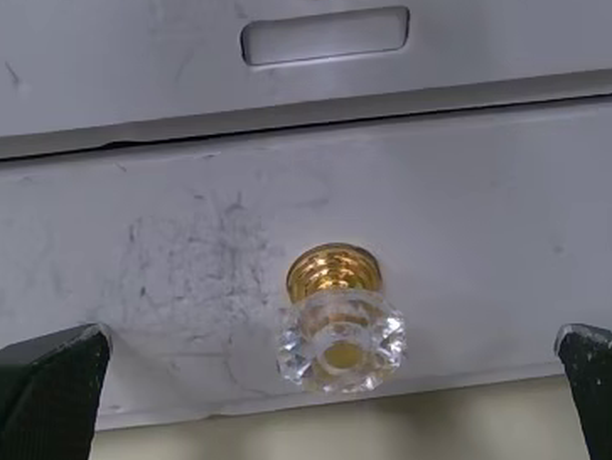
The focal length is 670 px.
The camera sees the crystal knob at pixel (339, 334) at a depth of 8 cm.
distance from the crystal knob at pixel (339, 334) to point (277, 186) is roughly 2 cm
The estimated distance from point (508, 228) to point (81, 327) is 6 cm.
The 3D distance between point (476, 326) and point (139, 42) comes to 7 cm.
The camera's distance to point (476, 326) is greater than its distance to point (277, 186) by 2 cm.
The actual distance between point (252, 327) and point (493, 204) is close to 4 cm.
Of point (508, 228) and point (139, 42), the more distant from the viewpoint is point (508, 228).
